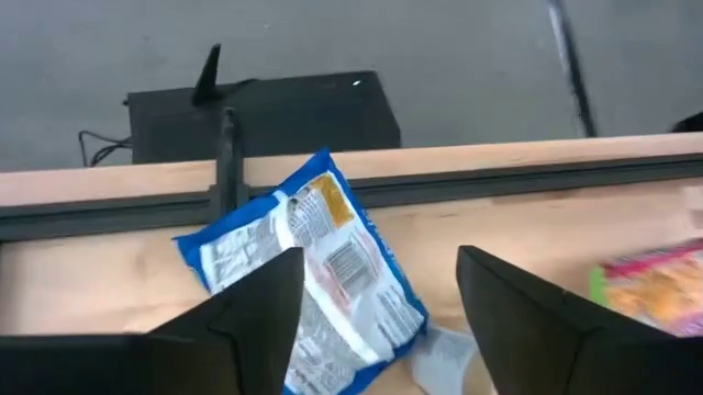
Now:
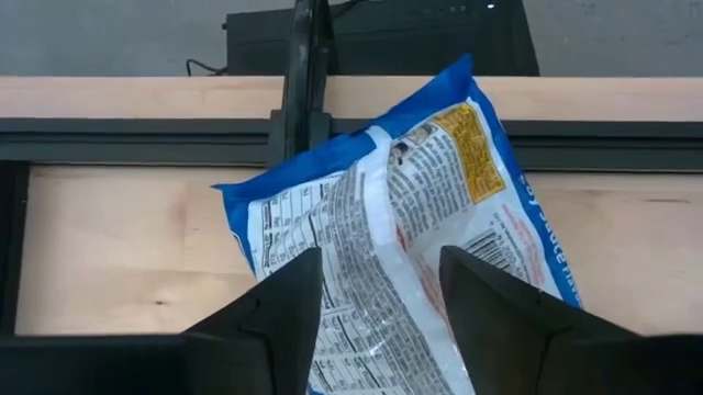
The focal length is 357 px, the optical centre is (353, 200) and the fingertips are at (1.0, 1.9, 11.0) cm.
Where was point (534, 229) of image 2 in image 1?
[372, 238]
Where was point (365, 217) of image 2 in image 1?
[278, 242]
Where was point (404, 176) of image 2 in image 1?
[297, 216]
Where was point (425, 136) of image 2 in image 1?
[306, 193]
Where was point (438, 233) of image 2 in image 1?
[319, 246]
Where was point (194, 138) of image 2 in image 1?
[153, 209]
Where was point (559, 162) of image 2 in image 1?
[383, 200]
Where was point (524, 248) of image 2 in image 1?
[368, 249]
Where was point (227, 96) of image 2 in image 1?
[174, 177]
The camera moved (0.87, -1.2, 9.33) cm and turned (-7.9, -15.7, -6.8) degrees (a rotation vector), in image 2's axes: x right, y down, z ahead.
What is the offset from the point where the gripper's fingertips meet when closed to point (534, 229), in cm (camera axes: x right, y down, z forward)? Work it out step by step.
In image 1: (372, 238)
Lens distortion: small
With the camera's turn undone = (372, 238) rotated by (7.9, 15.7, 6.8) degrees = (472, 197)
Disparity in x = 472 − 534 = -62 px
Pixels from centre = 472 − 353 = 119 px
Depth = (focal length × move right − pixels from centre × move ahead) / disparity = (357 × 0.87 − 119 × 9.33) / (-62) = (310.59 − 1110.27) / (-62) = -799.68 / (-62) = 12.9 cm
Right of the camera = (x − centre x) × depth / focal length = (534 − 353) × 12.9 / 357 = 6.5 cm
Down from the camera = (y − centre y) × depth / focal length = (229 − 200) × 12.9 / 357 = 1.0 cm
Offset = (right, down, depth) − fingertips = (6.5, 1.0, 12.9) − (1.0, 1.9, 11.0) = (5.5, -0.9, 1.9) cm
Between the fingers? no
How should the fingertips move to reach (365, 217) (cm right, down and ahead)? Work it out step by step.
In image 1: (278, 242)
Lens distortion: small
With the camera's turn undone = (278, 242) rotated by (7.9, 15.7, 6.8) degrees = (376, 189)
Disparity in y = 189 − 217 = -28 px
Pixels from centre = 189 − 200 = -11 px
Depth = (focal length × move down − pixels from centre × move ahead) / disparity = (357 × (-1.2) − (-11) × 9.33) / (-28) = (-428.4 − (-102.63)) / (-28) = -325.77 / (-28) = 11.6 cm
Right of the camera = (x − centre x) × depth / focal length = (365 − 353) × 11.6 / 357 = 0.4 cm
Down from the camera = (y − centre y) × depth / focal length = (217 − 200) × 11.6 / 357 = 0.6 cm
Offset = (right, down, depth) − fingertips = (0.4, 0.6, 11.6) − (1.0, 1.9, 11.0) = (-0.6, -1.3, 0.6) cm
Between the fingers? maybe
